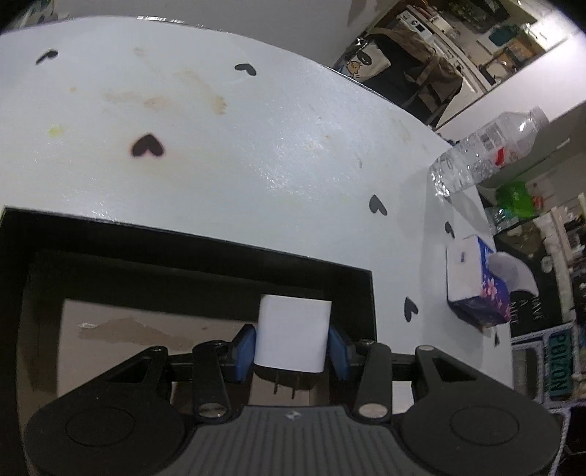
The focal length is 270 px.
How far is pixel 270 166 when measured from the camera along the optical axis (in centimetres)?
23.2

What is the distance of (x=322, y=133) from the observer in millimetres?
282

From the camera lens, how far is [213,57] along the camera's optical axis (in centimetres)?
24.4

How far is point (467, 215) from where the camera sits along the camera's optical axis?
41.9 centimetres

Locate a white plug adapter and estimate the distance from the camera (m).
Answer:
(293,335), 0.140 m

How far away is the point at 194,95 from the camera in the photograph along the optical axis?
216 mm

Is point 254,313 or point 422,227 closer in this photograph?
point 254,313

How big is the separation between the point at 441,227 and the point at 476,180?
0.349 ft

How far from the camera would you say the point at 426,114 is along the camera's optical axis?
3.008ft

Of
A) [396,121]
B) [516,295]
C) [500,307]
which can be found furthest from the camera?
[516,295]

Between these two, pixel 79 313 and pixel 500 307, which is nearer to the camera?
pixel 79 313

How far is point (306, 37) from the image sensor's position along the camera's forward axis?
2.363 ft

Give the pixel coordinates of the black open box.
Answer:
(205, 253)

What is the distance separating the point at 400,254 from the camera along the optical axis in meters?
0.28

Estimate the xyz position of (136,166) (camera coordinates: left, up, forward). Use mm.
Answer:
(118, 77, 173)

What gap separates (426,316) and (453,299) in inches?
2.22

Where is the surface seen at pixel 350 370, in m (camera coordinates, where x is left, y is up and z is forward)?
(-0.023, -0.041, 0.102)

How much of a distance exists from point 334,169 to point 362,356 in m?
0.22

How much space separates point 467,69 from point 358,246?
210.7cm
